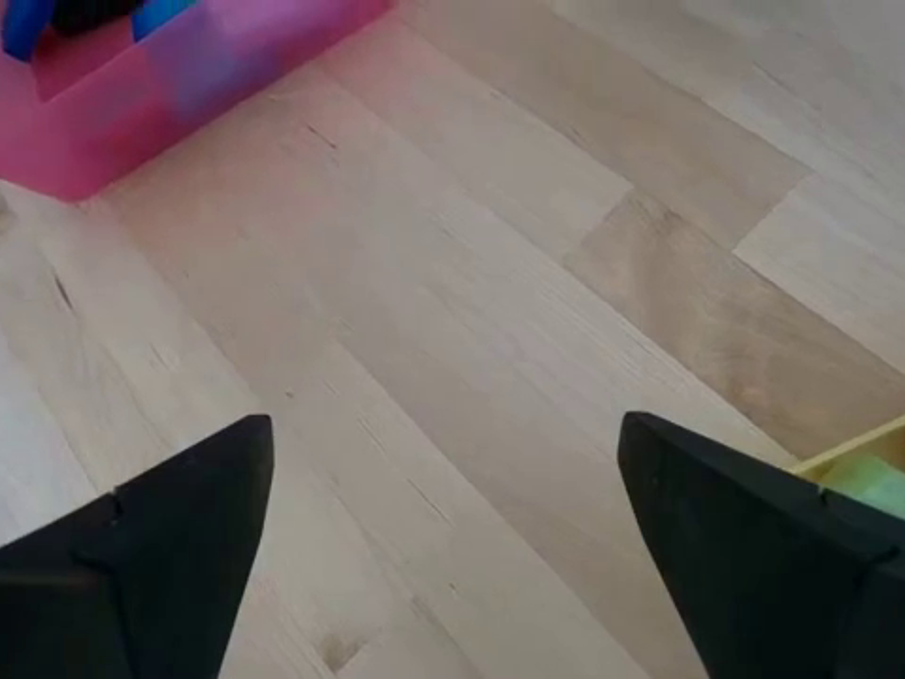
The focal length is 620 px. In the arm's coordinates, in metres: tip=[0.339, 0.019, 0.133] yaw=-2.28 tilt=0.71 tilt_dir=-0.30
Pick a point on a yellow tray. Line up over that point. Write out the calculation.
Yellow tray: pixel (887, 444)
Where the gripper would land: (546, 486)
Error right in the image ≈ 0.117 m
Error up in the image ≈ 0.012 m
Image right, in the arm's axes = (cos(yaw), sin(yaw)) = (cos(-2.28), sin(-2.28)) = (-0.651, -0.759)
Image up, in the arm's axes = (-sin(yaw), cos(yaw)) = (0.759, -0.651)
Move = error right · image right + error up · image up = 0.117 · (-0.651, -0.759) + 0.012 · (0.759, -0.651) = (-0.067, -0.097) m
Target = tip + move = (0.339, 0.019) + (-0.067, -0.097) = (0.272, -0.078) m
Distance to move = √((-0.067)² + (-0.097)²) = 0.118 m
Lined up before the move (within 0.02 m)? 0.118 ≥ 0.02, so no
